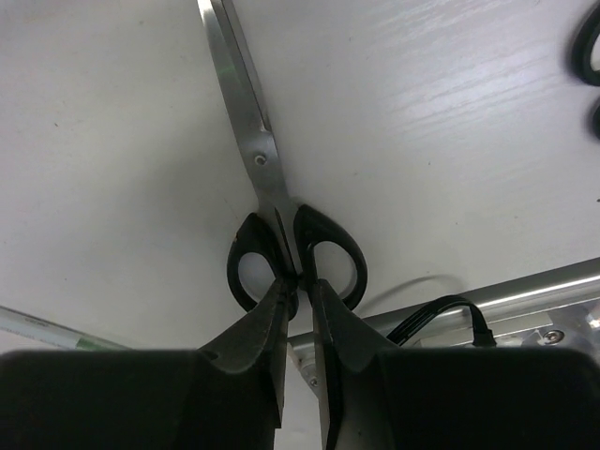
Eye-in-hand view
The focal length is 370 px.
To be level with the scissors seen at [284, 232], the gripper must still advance 14 millimetres.
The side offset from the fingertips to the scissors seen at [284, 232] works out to 6 millimetres to the left.
